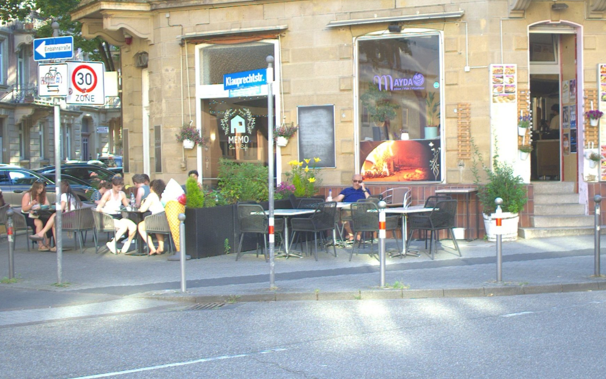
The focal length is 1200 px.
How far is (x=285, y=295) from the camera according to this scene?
1450 cm

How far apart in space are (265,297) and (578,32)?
9.93m

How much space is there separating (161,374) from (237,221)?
1076cm

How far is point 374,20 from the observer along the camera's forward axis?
22.3m

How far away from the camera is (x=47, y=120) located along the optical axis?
61029mm

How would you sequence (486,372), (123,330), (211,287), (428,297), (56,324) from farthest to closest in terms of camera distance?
(211,287), (428,297), (56,324), (123,330), (486,372)

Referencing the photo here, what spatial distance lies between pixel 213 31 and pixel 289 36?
5.78ft

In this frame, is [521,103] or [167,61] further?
[167,61]

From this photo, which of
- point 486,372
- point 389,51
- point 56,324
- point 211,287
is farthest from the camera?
point 389,51

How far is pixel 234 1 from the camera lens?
77.4ft

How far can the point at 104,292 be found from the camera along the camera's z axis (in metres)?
15.6

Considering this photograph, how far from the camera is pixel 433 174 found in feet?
72.0

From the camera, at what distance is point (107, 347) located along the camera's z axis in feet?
35.7

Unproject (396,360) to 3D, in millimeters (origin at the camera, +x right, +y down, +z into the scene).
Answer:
(749, 1364, 9613)

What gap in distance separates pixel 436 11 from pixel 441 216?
207 inches

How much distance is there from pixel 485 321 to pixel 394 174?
10325 mm

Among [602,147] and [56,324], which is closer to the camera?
[56,324]

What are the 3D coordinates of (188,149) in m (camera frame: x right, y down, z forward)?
(-2.33, -0.81, 24.32)

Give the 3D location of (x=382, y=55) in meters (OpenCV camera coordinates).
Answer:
(1.60, -2.70, 24.35)

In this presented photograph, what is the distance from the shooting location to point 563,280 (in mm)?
15308

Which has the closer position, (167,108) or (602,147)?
(602,147)

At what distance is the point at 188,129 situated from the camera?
24.3 meters

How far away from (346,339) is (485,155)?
1105 cm
